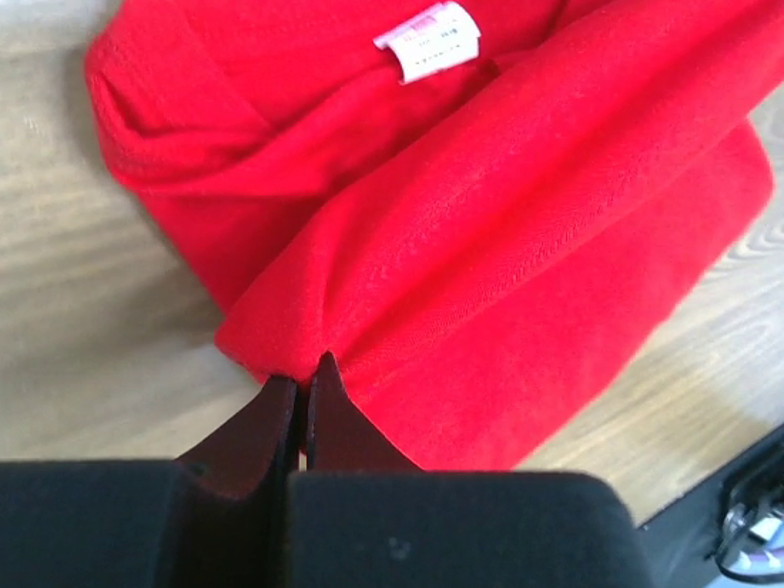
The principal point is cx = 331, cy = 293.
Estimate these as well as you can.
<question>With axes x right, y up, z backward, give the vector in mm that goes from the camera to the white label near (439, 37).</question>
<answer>(33, 78, -168)</answer>
